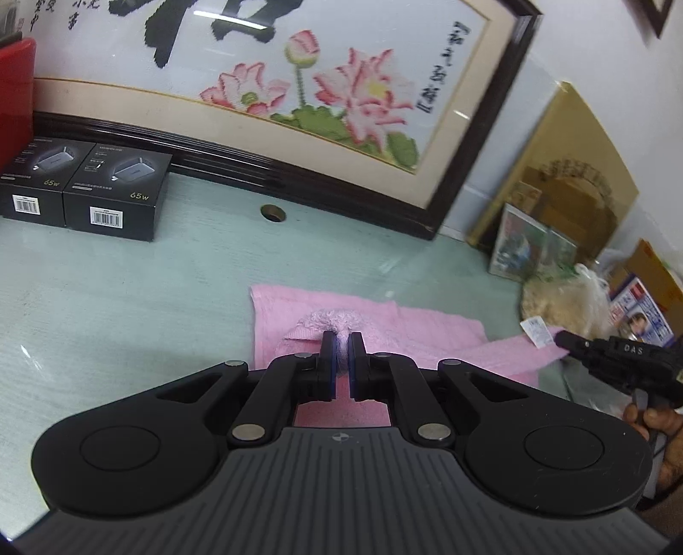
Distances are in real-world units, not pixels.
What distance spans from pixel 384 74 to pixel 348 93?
0.184ft

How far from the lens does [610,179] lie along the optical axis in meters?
0.585

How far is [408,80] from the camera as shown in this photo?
1.223ft

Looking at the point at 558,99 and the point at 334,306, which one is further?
the point at 558,99

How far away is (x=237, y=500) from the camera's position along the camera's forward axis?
0.040 m

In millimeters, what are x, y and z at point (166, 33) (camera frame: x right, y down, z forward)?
(-207, -269, 256)

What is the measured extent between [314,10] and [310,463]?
41.7cm

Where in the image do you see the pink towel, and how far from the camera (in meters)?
(427, 324), 0.364 meters

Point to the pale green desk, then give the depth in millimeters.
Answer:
(127, 290), 229 millimeters

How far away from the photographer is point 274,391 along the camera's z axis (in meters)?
0.077

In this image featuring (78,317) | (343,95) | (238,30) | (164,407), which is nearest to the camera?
(164,407)

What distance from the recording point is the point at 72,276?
0.669 feet

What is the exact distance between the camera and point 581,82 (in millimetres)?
423

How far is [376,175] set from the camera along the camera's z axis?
44.2 cm

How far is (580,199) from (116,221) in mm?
872

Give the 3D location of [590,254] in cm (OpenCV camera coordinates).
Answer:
(77.3, -2.6, 77.9)

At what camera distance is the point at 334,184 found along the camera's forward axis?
1.401 feet

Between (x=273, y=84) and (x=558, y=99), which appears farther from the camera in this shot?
(x=558, y=99)

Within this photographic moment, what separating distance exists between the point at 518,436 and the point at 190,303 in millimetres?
265
